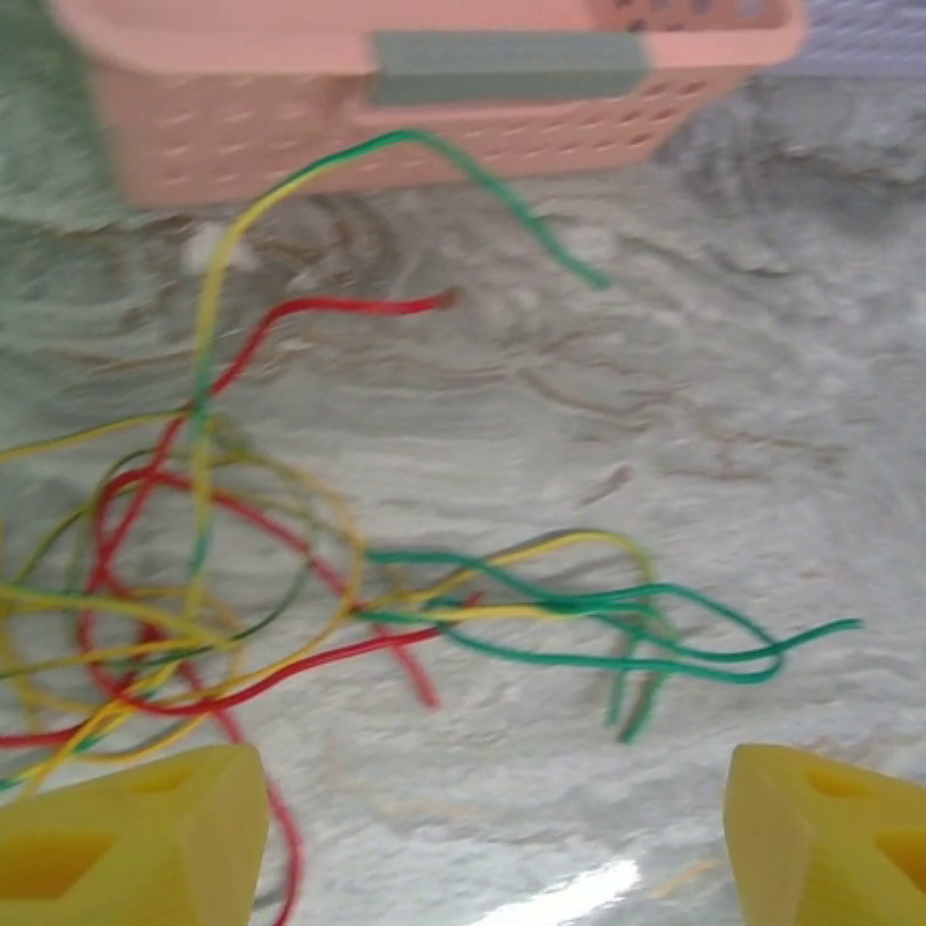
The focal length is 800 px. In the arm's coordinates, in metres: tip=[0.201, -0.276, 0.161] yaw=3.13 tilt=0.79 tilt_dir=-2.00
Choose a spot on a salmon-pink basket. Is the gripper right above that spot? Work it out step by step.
Salmon-pink basket: at (222, 96)
Spot straight below the gripper: (296, 738)
Error right in the image ≈ -0.038 m
Error up in the image ≈ 0.149 m
Image right, in the arm's axes = (cos(yaw), sin(yaw)) = (cos(3.13), sin(3.13)) = (-1.000, 0.012)
Image up, in the arm's axes = (-sin(yaw), cos(yaw)) = (-0.012, -1.000)
Move = error right × image right + error up × image up = -0.038 × (-1.000, 0.012) + 0.149 × (-0.012, -1.000) = (0.036, -0.149) m
Target = tip + move = (0.201, -0.276) + (0.036, -0.149) = (0.237, -0.425) m
Length of the move = √(0.036² + (-0.149)²) = 0.153 m
Lined up (within 0.02 m)? 0.153 ≥ 0.02, so no
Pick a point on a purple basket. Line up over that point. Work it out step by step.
Purple basket: at (892, 39)
Spot straight below the gripper: (296, 738)
Error right in the image ≈ 0.227 m
Error up in the image ≈ 0.284 m
Image right, in the arm's axes = (cos(yaw), sin(yaw)) = (cos(3.13), sin(3.13)) = (-1.000, 0.012)
Image up, in the arm's axes = (-sin(yaw), cos(yaw)) = (-0.012, -1.000)
Move = error right × image right + error up × image up = 0.227 × (-1.000, 0.012) + 0.284 × (-0.012, -1.000) = (-0.230, -0.281) m
Target = tip + move = (0.201, -0.276) + (-0.230, -0.281) = (-0.029, -0.557) m
Length of the move = √((-0.230)² + (-0.281)²) = 0.363 m
Already lined up (within 0.02 m)? 0.363 ≥ 0.02, so no
